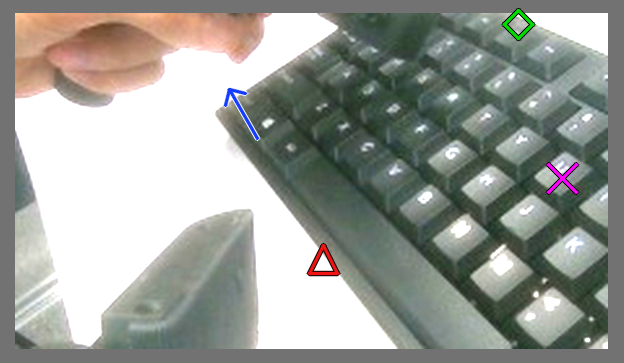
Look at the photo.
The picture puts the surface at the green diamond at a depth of 22.6 centimetres.
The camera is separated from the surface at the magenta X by 16.7 centimetres.
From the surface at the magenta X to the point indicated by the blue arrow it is 19.8 centimetres.
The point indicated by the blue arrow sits 31.6 centimetres from the camera.
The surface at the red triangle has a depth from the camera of 21.2 centimetres.
